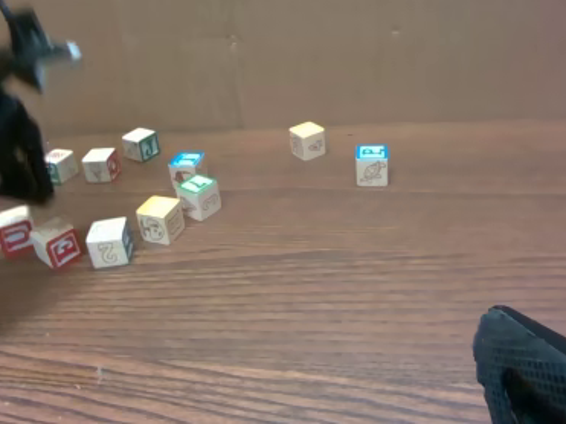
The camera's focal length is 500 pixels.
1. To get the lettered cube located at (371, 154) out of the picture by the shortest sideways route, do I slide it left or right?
Right
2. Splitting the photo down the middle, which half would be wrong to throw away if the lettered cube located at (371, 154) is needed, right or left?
Right
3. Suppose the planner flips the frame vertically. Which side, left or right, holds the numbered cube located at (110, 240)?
Left
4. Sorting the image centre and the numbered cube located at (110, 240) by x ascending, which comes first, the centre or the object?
The object
